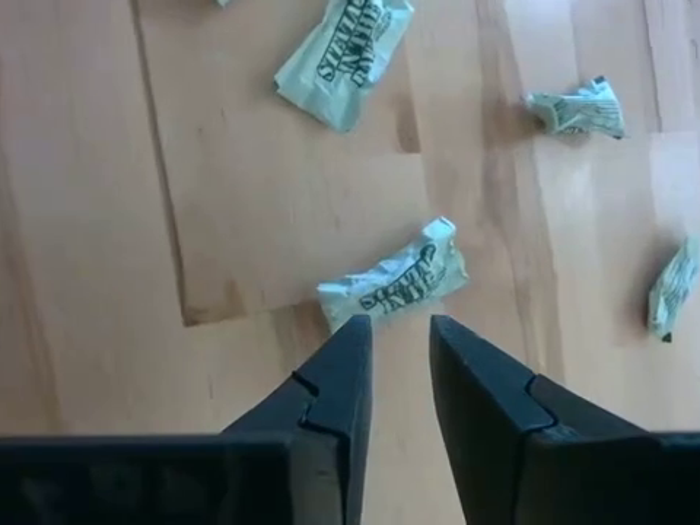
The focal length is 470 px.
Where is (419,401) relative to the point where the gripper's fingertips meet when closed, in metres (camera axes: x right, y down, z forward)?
(0.010, 0.032, 0.060)

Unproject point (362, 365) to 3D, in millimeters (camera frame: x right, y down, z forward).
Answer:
(2, 17, 81)

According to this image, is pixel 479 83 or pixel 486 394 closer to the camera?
pixel 486 394

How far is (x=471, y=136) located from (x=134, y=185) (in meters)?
0.12

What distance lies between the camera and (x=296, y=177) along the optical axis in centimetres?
15.1

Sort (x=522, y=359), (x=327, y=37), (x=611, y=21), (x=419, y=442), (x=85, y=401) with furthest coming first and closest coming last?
(x=611, y=21) → (x=522, y=359) → (x=419, y=442) → (x=327, y=37) → (x=85, y=401)

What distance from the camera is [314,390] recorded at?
71mm

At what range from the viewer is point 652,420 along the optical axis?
0.744 ft

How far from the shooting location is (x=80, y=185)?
126mm

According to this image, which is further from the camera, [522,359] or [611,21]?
[611,21]

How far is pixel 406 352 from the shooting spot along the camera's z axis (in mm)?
167

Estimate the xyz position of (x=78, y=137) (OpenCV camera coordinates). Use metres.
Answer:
(-0.071, -0.033, 0.126)

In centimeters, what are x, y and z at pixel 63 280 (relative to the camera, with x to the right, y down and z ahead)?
(-7.4, 0.5, 12.4)

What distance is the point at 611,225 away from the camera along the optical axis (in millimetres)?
215

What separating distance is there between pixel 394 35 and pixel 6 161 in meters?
0.12

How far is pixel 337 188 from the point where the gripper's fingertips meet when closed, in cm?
6.7

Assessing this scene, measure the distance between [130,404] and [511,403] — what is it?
0.350ft

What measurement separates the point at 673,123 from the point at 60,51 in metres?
0.27

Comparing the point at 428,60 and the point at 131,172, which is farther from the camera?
the point at 428,60

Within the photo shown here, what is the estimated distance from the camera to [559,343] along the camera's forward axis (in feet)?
0.65

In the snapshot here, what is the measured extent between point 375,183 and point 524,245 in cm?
7.1

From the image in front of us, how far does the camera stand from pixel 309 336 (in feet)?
0.50

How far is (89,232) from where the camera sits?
0.13 m

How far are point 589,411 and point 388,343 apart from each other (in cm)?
10.5

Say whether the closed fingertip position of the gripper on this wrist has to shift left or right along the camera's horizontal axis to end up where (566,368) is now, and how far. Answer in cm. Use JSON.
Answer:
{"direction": "right", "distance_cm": 7.9}

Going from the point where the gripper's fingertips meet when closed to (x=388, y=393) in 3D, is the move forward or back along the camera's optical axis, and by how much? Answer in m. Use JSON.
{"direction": "forward", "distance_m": 0.055}

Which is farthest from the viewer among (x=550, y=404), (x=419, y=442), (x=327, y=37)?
(x=419, y=442)
